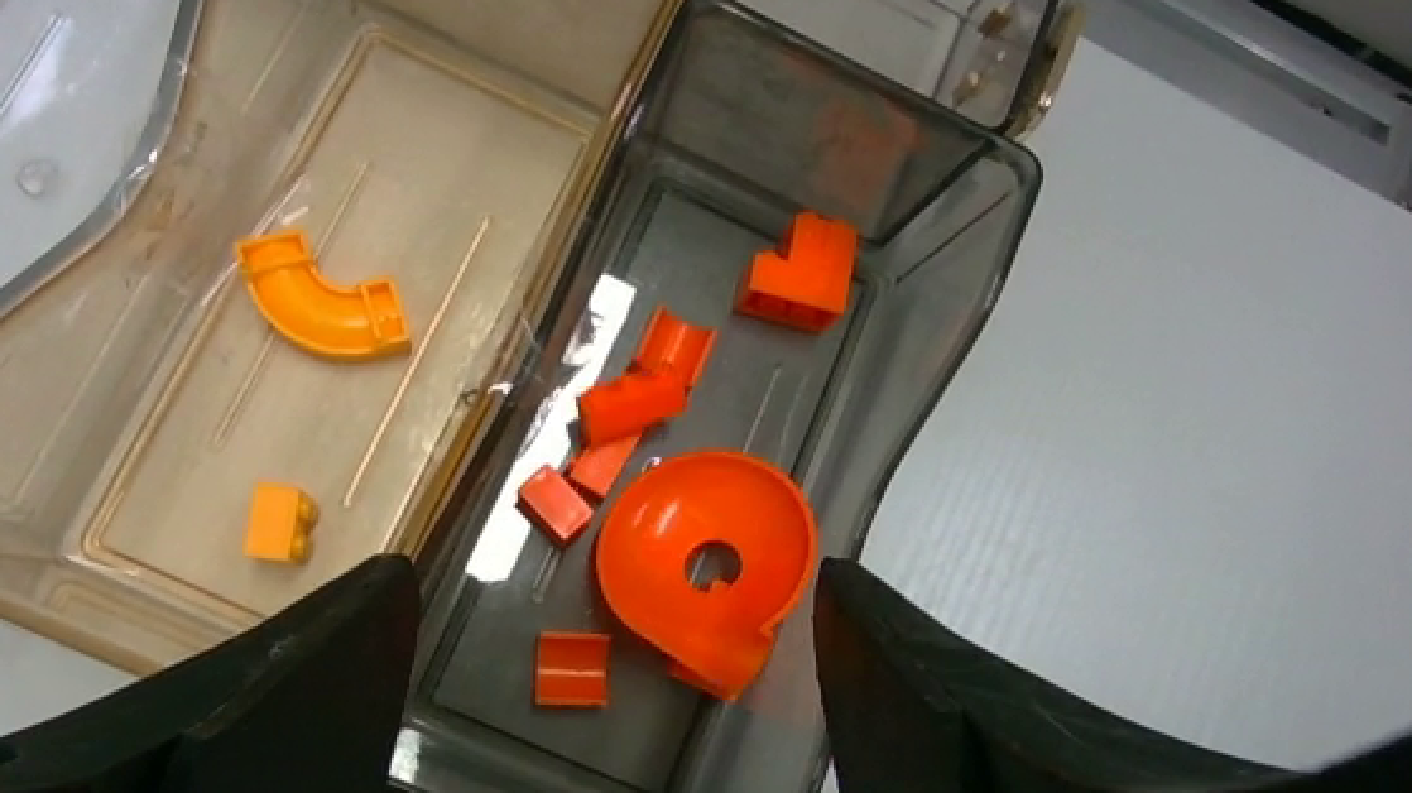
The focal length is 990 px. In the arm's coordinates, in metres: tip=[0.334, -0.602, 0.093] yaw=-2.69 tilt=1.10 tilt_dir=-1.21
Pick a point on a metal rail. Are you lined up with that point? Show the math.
Metal rail: at (1279, 46)
Going straight down, the gripper lands at: (567, 612)
Gap right in the image: about 0.230 m
Gap up in the image: about 0.184 m
Image right, in the arm's axes = (cos(yaw), sin(yaw)) = (cos(-2.69), sin(-2.69)) = (-0.900, -0.436)
Image up, in the arm's axes = (-sin(yaw), cos(yaw)) = (0.436, -0.900)
Move = gap right * image right + gap up * image up = 0.230 * (-0.900, -0.436) + 0.184 * (0.436, -0.900) = (-0.127, -0.266) m
Target = tip + move = (0.334, -0.602) + (-0.127, -0.266) = (0.207, -0.868) m
Distance to move = sqrt((-0.127)^2 + (-0.266)^2) = 0.295 m
Lined up (within 0.02 m)? 0.295 >= 0.02, so no
